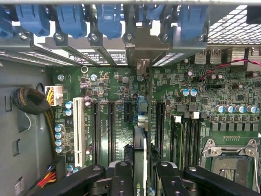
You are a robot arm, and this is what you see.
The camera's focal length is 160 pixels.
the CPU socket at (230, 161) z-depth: 21 cm.
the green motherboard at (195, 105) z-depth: 20 cm.
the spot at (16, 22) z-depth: 9 cm.
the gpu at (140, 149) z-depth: 12 cm.
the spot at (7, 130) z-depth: 14 cm.
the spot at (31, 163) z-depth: 17 cm.
